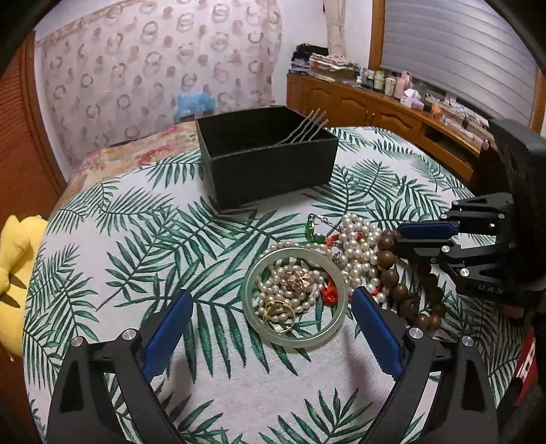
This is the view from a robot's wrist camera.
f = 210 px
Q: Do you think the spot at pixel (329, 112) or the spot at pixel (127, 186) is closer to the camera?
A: The spot at pixel (127, 186).
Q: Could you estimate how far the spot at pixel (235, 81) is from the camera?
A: 160.1 cm.
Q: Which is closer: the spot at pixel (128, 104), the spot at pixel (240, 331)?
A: The spot at pixel (240, 331).
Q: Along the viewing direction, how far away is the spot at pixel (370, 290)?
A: 13.7 cm.
